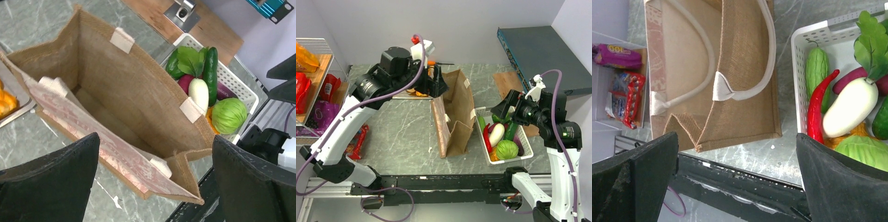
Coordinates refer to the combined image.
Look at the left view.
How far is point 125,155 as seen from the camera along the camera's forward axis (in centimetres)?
35.5

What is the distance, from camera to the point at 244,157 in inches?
3.73

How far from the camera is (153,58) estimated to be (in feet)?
2.067

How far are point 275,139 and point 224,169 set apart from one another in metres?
0.467

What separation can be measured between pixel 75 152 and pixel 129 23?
0.601 metres

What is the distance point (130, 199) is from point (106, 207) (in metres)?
0.059

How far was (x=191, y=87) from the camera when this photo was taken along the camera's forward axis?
1.800 ft

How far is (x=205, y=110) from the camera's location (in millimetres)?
556

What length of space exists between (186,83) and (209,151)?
28.5cm

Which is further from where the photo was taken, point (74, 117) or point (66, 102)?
point (74, 117)

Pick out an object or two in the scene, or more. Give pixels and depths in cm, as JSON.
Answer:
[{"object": "metal tray", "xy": [9, 112], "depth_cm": 49.2}, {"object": "empty bag", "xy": [133, 103], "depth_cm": 46.5}]

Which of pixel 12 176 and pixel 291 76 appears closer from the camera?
pixel 12 176

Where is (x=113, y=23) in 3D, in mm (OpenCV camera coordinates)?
(-100, -258, 624)

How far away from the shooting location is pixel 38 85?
0.923 ft

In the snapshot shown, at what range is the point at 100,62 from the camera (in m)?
0.424

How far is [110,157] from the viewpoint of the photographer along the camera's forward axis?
51.3 centimetres

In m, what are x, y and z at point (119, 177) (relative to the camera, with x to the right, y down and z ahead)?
(-0.070, 0.165, 0.516)

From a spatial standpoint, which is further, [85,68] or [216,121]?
[216,121]
